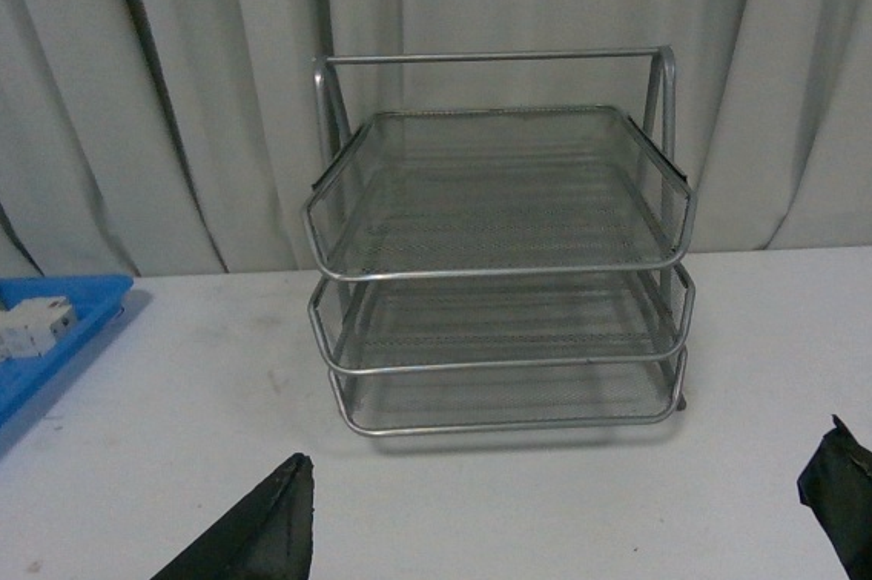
left/right distance from the fingertips to the rack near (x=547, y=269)
Answer:
Approximately 3cm right.
How far does the arm still need to advance before the fingertips are even with the rack?
Answer:
Approximately 28cm.
